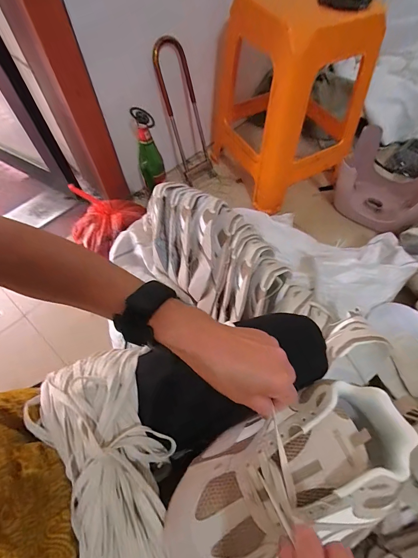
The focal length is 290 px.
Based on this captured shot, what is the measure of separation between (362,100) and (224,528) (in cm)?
103.7

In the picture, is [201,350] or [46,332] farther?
[46,332]

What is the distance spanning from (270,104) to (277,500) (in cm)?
83.2

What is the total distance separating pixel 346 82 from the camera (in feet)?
3.50

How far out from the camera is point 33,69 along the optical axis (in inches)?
26.70

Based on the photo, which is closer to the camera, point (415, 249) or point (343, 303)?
point (343, 303)

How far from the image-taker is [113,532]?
0.26 metres

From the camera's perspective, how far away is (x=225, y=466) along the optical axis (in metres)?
0.28

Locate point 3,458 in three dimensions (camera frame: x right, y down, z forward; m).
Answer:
(-0.178, 0.158, 0.255)

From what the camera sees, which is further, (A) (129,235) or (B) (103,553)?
(A) (129,235)

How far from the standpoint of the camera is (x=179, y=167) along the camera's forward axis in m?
1.04

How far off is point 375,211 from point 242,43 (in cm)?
65.3

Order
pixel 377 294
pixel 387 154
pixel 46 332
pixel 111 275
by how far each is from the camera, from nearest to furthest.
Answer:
pixel 111 275 → pixel 377 294 → pixel 46 332 → pixel 387 154

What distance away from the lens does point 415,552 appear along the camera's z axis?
41.1 cm

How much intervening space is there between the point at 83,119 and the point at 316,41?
0.60m

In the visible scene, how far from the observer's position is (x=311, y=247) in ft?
2.51

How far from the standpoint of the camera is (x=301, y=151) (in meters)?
1.12

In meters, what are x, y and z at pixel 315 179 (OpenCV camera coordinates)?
(0.366, -0.334, 0.979)

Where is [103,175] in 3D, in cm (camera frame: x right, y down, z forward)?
(-37.4, -36.6, 110.0)

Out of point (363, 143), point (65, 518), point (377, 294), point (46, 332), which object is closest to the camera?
point (65, 518)

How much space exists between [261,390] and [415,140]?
1.29m

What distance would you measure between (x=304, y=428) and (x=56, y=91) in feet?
2.90

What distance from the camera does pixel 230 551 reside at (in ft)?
0.80
